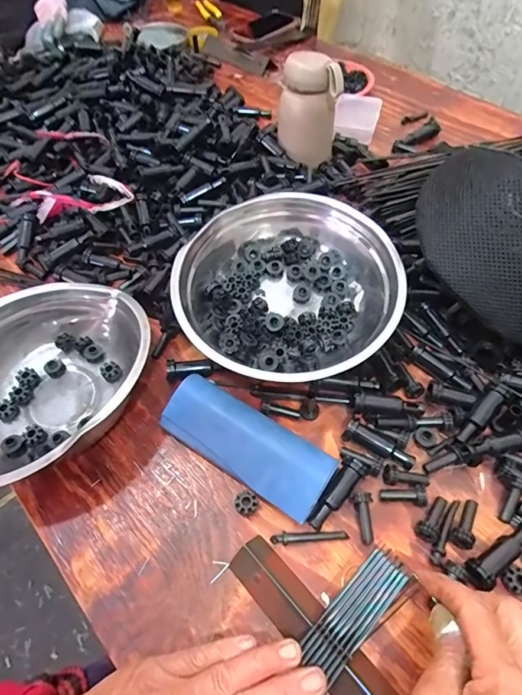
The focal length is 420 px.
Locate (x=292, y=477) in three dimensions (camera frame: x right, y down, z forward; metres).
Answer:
(0.026, 0.109, 0.356)

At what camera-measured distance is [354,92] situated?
2.539 ft

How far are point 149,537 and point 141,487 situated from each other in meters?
0.04

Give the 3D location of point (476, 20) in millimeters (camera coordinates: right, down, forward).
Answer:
(706, -1072, 1390)

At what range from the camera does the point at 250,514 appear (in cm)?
36.6

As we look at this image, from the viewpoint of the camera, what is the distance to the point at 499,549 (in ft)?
1.09

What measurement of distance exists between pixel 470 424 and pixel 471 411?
13mm

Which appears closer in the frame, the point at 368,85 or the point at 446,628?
the point at 446,628

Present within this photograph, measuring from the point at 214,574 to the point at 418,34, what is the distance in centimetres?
191.5

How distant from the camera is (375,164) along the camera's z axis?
24.38 inches

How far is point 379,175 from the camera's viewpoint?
61.6cm

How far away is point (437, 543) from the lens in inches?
13.49

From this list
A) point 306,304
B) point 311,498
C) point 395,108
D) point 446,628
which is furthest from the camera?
point 395,108

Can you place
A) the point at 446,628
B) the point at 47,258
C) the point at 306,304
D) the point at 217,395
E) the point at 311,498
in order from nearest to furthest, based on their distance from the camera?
the point at 446,628 → the point at 311,498 → the point at 217,395 → the point at 306,304 → the point at 47,258

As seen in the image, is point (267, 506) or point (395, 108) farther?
point (395, 108)

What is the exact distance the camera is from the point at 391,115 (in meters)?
0.74

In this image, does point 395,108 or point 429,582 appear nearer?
point 429,582

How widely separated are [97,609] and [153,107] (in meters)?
0.66

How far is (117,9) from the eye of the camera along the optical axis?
1006mm

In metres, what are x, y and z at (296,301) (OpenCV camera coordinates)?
(0.039, -0.050, 0.463)

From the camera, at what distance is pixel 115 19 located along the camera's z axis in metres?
1.00

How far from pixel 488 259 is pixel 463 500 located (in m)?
0.22

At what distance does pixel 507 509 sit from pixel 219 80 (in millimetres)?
839
